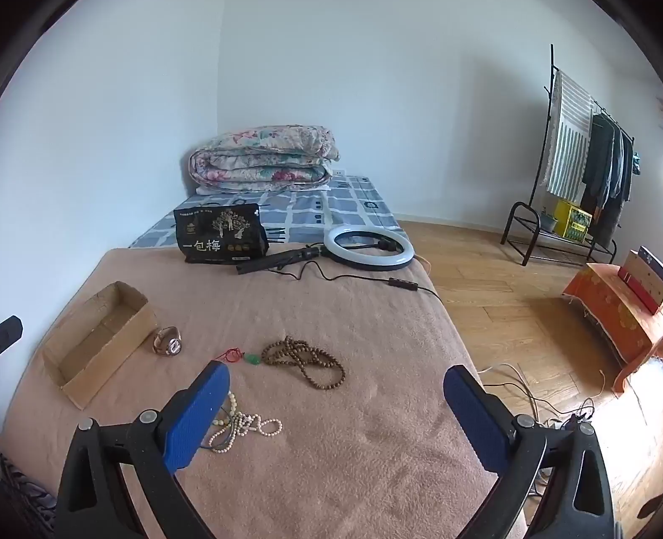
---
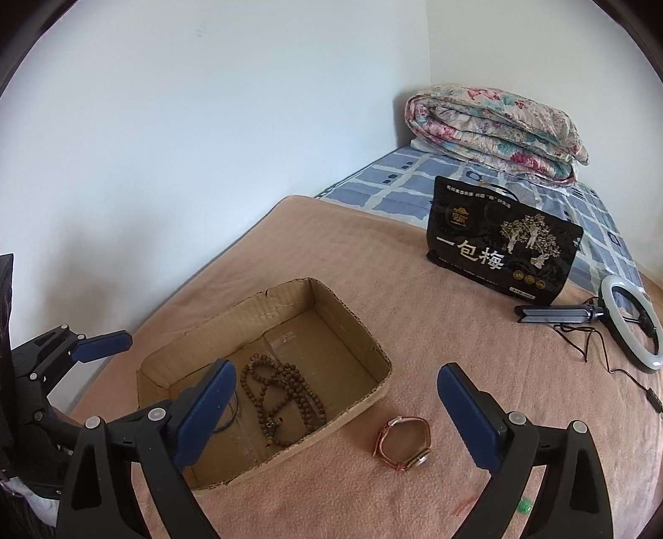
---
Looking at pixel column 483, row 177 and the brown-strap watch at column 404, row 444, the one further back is pixel column 483, row 177.
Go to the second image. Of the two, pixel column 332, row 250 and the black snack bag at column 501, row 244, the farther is pixel column 332, row 250.
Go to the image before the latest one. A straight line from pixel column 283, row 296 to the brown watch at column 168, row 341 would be 25.3 centimeters long.
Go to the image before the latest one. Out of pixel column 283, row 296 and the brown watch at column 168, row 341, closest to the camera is the brown watch at column 168, row 341.
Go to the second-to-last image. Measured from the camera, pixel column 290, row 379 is 35.9 centimeters away.
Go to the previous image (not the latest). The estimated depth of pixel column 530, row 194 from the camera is 166.3 centimeters.
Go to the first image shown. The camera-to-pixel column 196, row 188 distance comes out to 128.1 centimeters.
